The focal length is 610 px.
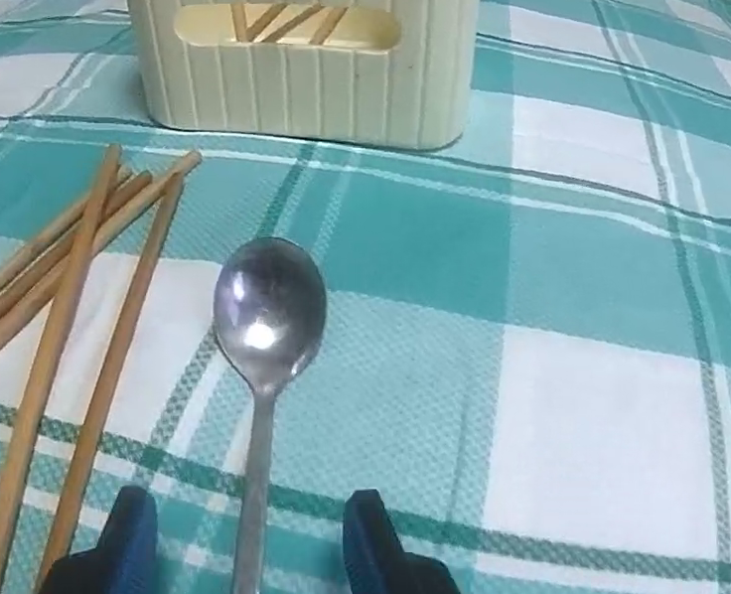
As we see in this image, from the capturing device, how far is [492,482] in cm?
16.2

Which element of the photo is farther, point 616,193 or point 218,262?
point 616,193

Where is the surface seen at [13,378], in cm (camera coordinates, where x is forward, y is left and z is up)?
(17.3, 11.3, -2.6)

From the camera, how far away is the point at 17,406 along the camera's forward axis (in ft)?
0.54

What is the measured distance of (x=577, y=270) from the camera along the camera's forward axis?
0.23 m

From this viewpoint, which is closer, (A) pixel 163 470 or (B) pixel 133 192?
(A) pixel 163 470

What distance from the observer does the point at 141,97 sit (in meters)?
0.31

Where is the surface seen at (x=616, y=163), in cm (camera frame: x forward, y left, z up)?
(28.3, -12.7, 6.7)

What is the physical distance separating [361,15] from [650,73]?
25.1cm

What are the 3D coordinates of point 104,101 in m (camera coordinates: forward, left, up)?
(0.305, 0.140, 0.111)

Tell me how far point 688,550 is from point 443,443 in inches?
3.23

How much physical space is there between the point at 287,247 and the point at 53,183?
5.40 inches

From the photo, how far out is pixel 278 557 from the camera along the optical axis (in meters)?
0.14

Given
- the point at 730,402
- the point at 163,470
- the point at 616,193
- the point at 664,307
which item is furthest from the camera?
the point at 616,193

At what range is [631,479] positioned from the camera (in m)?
0.16

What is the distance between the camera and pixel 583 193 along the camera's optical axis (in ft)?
0.86

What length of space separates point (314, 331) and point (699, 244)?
0.18 metres

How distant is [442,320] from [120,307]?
0.11 meters

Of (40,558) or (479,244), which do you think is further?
(479,244)

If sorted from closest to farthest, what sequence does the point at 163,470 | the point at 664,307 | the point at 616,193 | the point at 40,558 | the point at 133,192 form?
the point at 40,558, the point at 163,470, the point at 664,307, the point at 133,192, the point at 616,193

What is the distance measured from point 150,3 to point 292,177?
0.333 feet

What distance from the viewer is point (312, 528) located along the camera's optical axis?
0.15 m

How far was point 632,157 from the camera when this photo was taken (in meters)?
0.29
